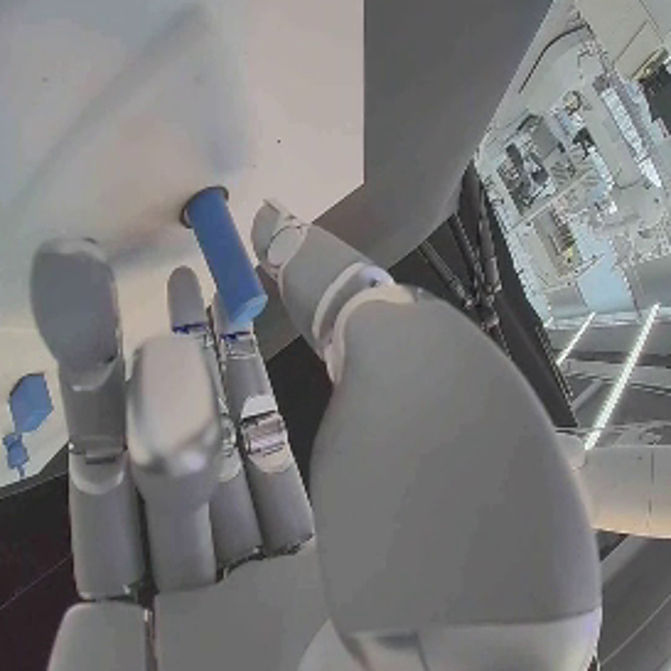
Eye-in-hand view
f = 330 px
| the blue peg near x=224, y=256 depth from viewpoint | 119 millimeters. |
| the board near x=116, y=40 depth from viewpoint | 54 millimeters. |
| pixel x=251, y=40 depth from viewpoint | 81 millimeters. |
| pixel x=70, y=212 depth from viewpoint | 79 millimeters. |
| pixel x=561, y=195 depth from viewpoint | 3018 millimeters. |
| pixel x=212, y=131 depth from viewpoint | 100 millimeters. |
